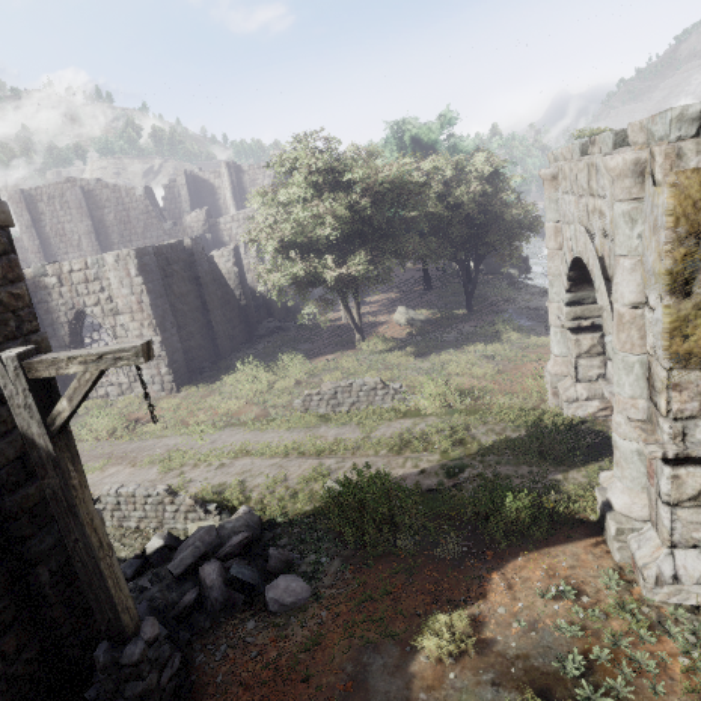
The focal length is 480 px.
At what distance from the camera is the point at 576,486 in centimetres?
876

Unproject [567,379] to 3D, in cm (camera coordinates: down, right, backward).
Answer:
(71, 539, -1196)

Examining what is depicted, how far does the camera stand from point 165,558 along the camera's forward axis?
8653 millimetres

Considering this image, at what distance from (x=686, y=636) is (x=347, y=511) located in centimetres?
524

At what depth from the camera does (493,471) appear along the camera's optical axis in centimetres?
975

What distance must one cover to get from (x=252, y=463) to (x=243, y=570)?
420 centimetres

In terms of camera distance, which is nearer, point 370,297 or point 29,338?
point 29,338

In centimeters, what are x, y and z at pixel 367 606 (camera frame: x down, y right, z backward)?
(374, 25, -705)

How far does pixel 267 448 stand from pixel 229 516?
289cm

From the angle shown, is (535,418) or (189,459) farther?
(189,459)

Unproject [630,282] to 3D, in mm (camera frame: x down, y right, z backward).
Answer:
(-846, 3505, -6015)

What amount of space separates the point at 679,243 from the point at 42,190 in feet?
146

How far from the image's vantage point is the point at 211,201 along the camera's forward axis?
46416 millimetres

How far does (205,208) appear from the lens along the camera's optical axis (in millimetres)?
37353

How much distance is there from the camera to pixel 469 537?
318 inches

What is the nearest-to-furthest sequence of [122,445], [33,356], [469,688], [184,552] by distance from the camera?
[33,356]
[469,688]
[184,552]
[122,445]

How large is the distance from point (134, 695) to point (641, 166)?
27.5 ft

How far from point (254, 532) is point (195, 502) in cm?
152

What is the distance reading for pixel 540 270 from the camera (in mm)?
54409

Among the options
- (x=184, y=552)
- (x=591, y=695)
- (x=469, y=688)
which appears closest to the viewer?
(x=591, y=695)

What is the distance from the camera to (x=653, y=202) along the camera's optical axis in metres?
5.51

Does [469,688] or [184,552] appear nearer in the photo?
[469,688]

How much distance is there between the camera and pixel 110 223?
38.5 meters
